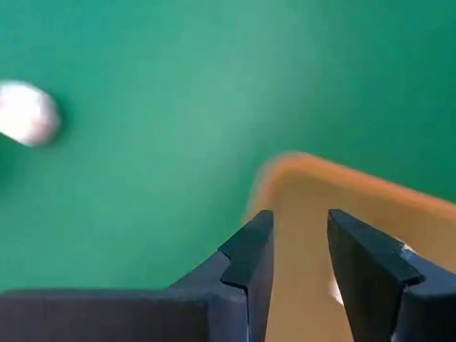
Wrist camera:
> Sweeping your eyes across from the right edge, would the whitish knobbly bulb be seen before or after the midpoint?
after
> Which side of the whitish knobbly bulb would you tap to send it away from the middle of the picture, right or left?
right
